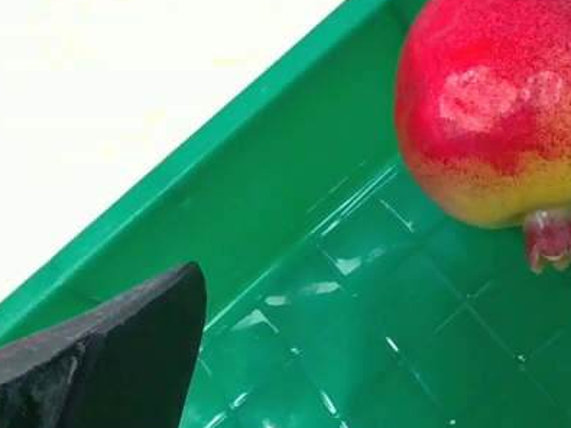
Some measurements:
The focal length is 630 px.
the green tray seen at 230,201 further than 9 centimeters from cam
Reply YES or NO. YES.
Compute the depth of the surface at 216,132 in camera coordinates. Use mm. 185
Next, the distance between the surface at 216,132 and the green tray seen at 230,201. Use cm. 2.4
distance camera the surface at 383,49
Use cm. 18.6
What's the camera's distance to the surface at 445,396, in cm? 18.2
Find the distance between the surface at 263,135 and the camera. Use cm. 18.7
